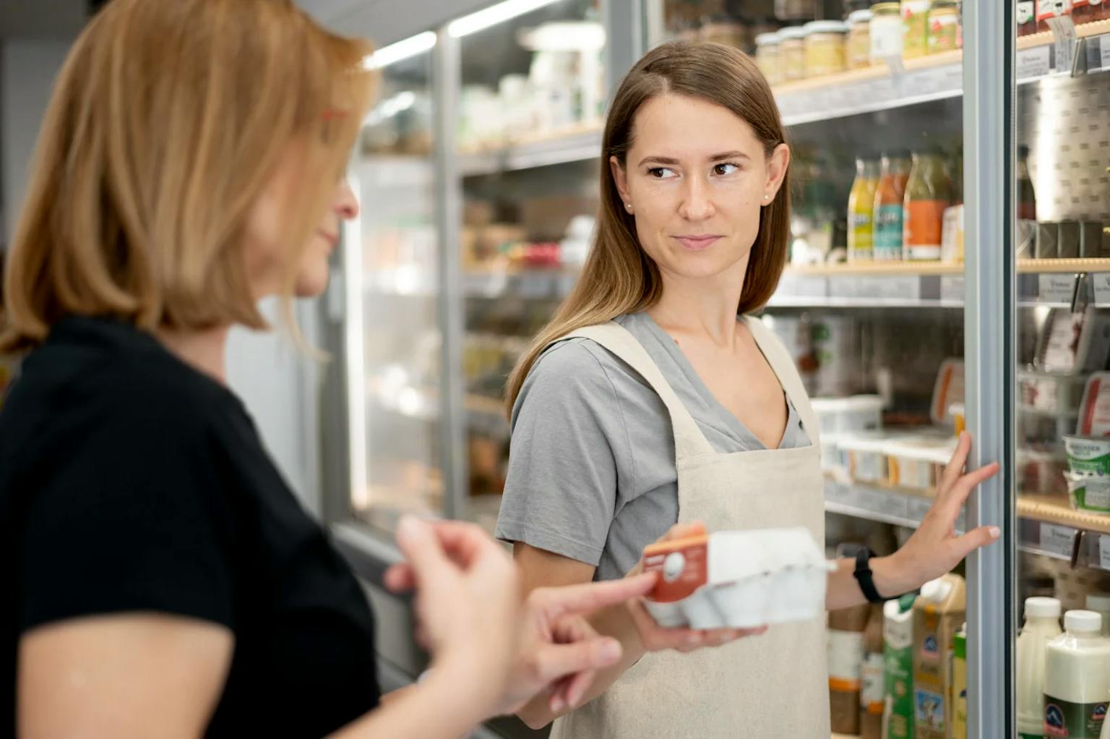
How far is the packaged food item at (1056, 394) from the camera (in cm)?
197.4
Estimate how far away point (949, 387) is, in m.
2.23
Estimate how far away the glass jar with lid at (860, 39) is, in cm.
223.2
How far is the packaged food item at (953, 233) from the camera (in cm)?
205.9
